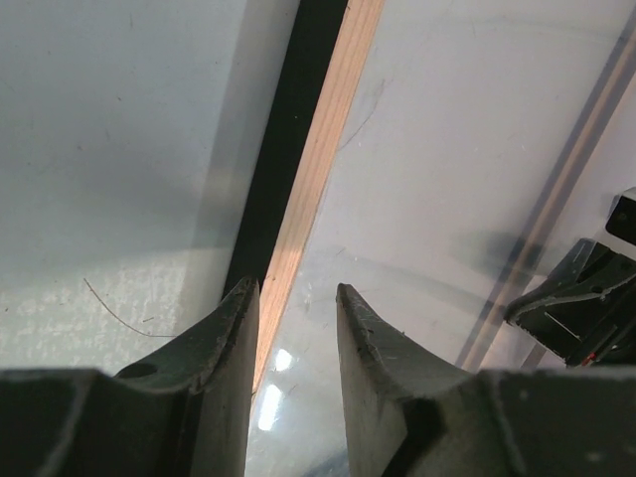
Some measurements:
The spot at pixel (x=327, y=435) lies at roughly 29.9 cm from the camera.
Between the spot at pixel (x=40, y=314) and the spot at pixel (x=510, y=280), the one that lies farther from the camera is the spot at pixel (x=510, y=280).
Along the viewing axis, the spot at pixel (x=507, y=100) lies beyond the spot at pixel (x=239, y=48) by 12.7 cm.
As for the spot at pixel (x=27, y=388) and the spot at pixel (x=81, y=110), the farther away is the spot at pixel (x=81, y=110).
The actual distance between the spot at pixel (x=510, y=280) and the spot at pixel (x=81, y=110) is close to 42.1 cm.
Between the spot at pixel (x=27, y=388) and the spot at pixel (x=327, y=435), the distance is 29.7 cm.
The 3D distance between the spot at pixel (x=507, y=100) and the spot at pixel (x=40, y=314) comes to 25.3 cm.
